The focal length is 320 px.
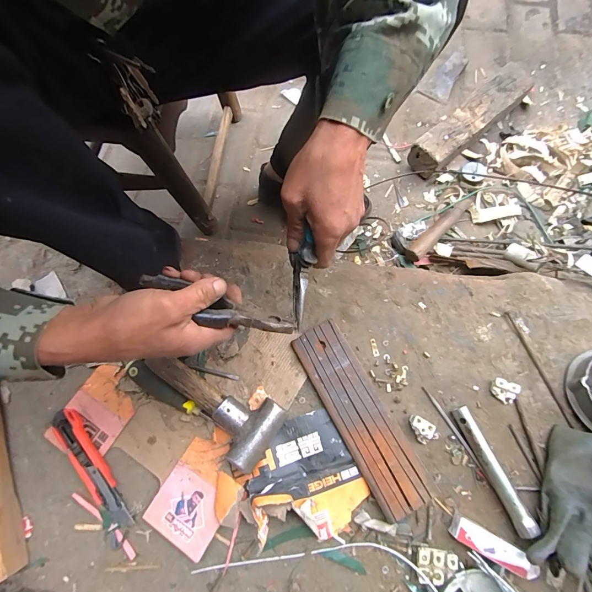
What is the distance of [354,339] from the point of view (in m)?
0.495

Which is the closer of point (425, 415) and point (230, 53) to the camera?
point (230, 53)

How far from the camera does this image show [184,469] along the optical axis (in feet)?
1.429

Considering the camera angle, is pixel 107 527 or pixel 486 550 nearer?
pixel 486 550

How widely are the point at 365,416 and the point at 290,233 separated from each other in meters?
0.272

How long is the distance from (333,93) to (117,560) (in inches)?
23.43

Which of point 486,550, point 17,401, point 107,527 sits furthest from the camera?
point 17,401

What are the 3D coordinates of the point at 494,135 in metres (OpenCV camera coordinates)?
(0.504, -0.406, 0.817)

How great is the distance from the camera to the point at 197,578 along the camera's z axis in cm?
40.5

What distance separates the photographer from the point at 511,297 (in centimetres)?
51.8

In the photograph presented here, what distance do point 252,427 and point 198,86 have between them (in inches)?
17.48

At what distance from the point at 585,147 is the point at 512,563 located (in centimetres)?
88.7

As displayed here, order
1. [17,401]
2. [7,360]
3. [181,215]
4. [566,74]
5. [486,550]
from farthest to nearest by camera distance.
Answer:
[566,74] → [181,215] → [17,401] → [486,550] → [7,360]

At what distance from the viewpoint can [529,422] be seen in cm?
44.0

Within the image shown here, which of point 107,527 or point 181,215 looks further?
point 181,215

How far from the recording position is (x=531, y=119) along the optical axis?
829mm

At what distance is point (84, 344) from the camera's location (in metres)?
0.244

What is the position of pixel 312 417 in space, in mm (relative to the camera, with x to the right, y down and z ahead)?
(23, 172, 455)

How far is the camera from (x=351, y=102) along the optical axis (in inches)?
10.63

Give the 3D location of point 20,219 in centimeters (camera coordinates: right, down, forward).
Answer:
(-19.1, -5.3, 22.4)

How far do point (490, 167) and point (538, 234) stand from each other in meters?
0.204

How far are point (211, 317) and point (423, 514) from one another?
0.372 meters

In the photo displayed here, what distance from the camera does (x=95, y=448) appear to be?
0.445 m
